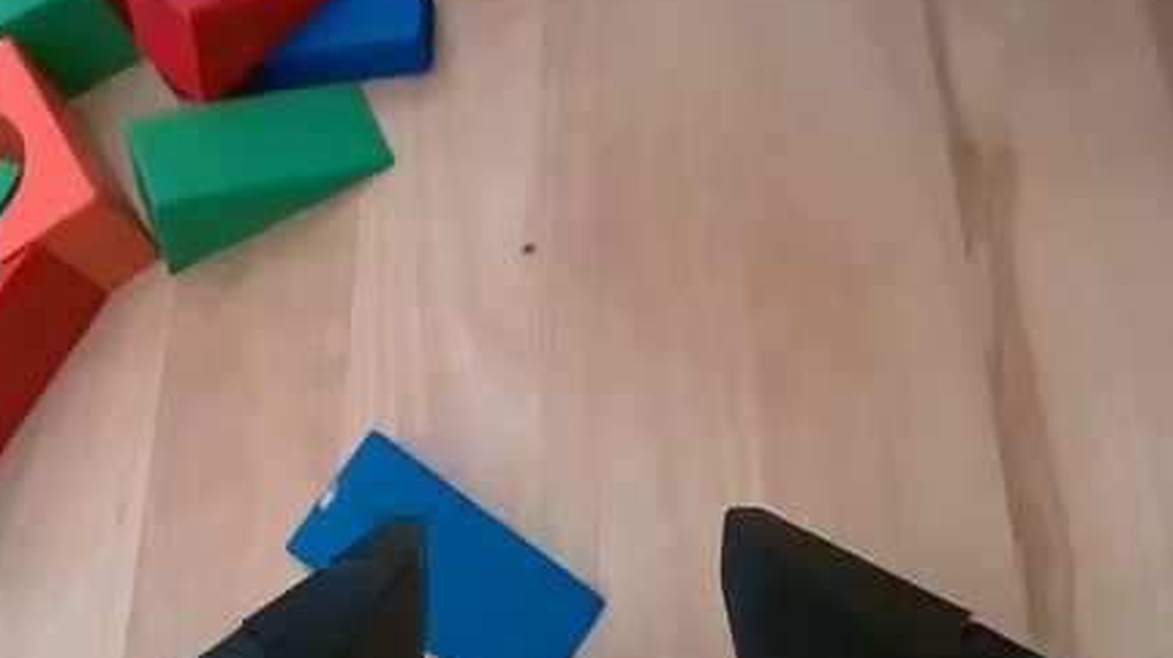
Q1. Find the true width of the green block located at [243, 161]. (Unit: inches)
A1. roughly 1.3 inches

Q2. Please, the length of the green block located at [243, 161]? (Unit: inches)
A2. roughly 2.4 inches

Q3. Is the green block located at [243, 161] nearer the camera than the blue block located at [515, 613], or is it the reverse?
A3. the blue block

